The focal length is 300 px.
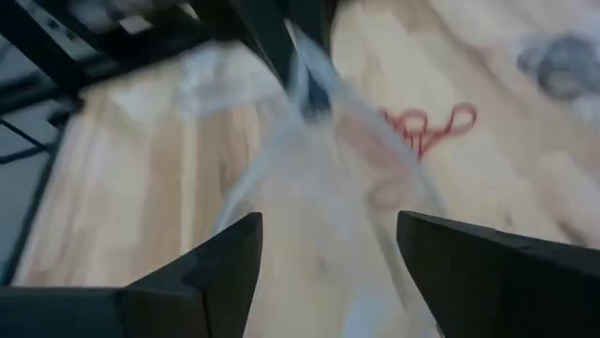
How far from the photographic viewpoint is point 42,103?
19.22 inches

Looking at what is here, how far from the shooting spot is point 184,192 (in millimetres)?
327

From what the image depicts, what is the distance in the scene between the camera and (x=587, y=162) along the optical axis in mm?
250

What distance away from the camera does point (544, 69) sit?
30.9 cm

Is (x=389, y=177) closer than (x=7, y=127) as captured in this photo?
Yes

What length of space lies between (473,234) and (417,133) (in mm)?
249

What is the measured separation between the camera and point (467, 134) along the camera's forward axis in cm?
28.9

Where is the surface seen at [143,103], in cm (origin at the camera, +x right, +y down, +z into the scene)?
(-22.5, -9.6, 43.2)

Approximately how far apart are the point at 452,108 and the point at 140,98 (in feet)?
1.36

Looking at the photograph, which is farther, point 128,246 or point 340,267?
point 128,246

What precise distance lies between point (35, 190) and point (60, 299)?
1.517ft

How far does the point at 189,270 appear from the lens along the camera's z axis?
66mm

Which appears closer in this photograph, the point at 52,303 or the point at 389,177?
the point at 52,303

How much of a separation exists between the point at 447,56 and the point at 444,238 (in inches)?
13.28

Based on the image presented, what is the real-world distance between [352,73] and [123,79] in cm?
36.3

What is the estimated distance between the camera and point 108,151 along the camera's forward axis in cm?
39.3

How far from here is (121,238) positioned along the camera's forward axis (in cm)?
31.1

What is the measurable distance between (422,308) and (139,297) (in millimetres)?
225

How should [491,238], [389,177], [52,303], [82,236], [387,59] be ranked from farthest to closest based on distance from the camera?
[387,59] > [82,236] > [389,177] > [491,238] > [52,303]

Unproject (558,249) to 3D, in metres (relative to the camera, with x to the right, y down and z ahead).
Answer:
(0.049, 0.015, 0.058)

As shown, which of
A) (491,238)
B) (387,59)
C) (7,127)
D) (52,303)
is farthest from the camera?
(7,127)

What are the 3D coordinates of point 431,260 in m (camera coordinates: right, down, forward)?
(0.036, 0.025, 0.084)

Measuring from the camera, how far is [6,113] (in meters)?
0.50
